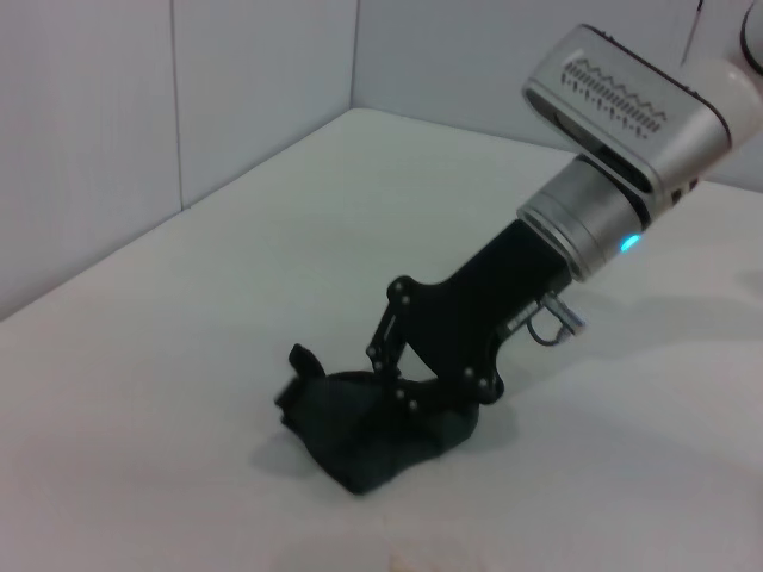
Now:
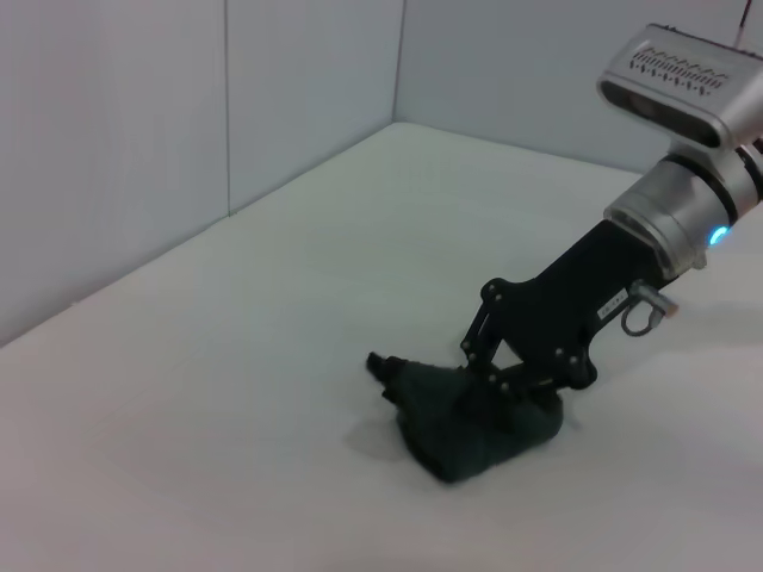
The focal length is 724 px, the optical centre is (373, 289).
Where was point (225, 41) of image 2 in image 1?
[171, 27]
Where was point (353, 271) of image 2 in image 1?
[312, 266]
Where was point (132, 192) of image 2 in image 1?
[76, 189]
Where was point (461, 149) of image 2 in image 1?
[421, 135]
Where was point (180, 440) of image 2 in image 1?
[133, 454]
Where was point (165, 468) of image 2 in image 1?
[117, 485]
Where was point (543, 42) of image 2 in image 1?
[500, 25]
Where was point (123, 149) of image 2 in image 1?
[64, 145]
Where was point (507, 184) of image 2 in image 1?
[467, 170]
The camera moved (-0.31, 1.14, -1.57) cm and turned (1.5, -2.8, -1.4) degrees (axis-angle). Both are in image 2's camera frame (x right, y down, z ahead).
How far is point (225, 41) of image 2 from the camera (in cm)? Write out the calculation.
In image 1: (171, 27)
Lens distortion: small
With the camera's turn undone = (171, 27) rotated by (-1.5, 2.8, 1.4) degrees = (216, 47)
Shift in x = 216 - 225 = -9 px, too small to triangulate
Estimated depth ≈ 61.8 cm
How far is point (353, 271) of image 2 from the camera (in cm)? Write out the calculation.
In image 1: (312, 266)
Lens distortion: small
With the camera's turn undone = (312, 266) rotated by (-1.5, 2.8, 1.4) degrees = (348, 284)
Shift in y = 284 - 271 = 13 px
Pixels from centre = 284 - 289 = -5 px
Depth = (focal length × move down - pixels from centre × move ahead) / shift = (724 × 1.14 - (-5) × (-1.57)) / 13 = (825.36 - 7.85) / 13 = 817.51 / 13 = 62.9 cm
